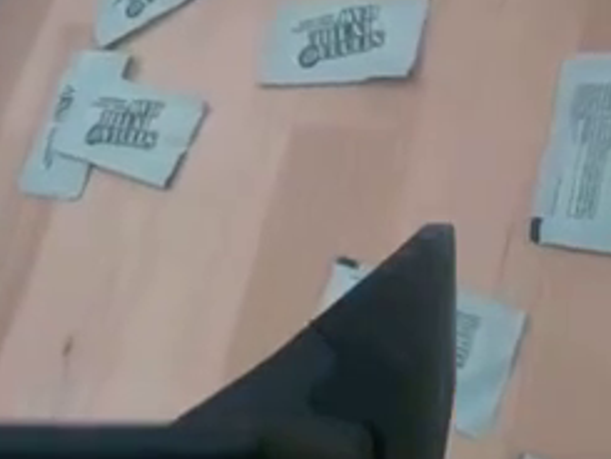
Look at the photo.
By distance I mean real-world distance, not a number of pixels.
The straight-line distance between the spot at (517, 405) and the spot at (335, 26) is 14.6 cm.
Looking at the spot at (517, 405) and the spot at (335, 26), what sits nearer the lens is the spot at (517, 405).
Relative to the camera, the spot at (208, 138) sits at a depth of 29.8 cm.
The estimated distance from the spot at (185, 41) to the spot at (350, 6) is 7.2 cm.
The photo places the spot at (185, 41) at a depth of 32.1 cm.
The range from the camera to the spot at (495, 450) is 21.2 cm.
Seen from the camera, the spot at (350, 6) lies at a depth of 28.4 cm.
